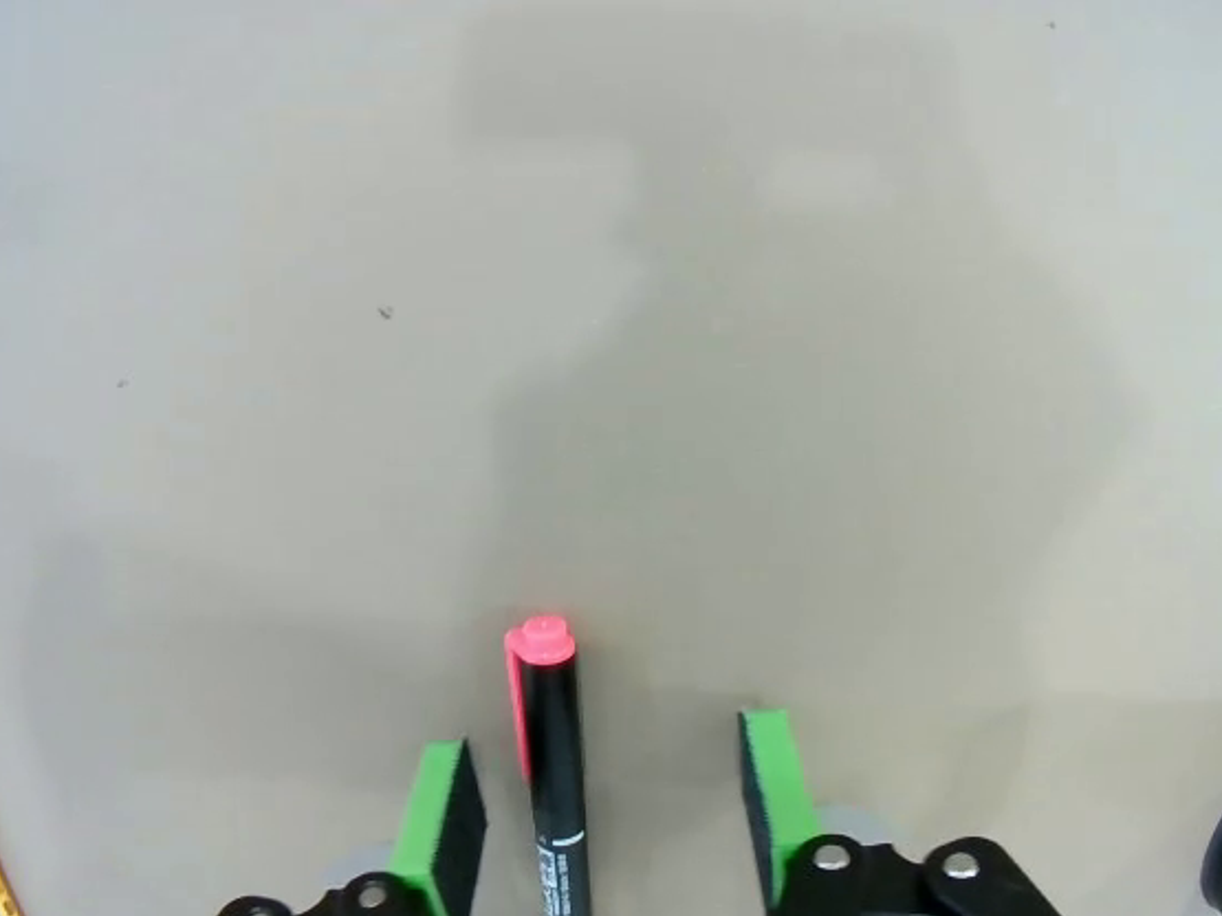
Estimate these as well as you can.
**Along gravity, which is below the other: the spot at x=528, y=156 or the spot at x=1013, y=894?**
It's the spot at x=528, y=156.

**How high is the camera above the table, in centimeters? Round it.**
The camera is at 13 cm.

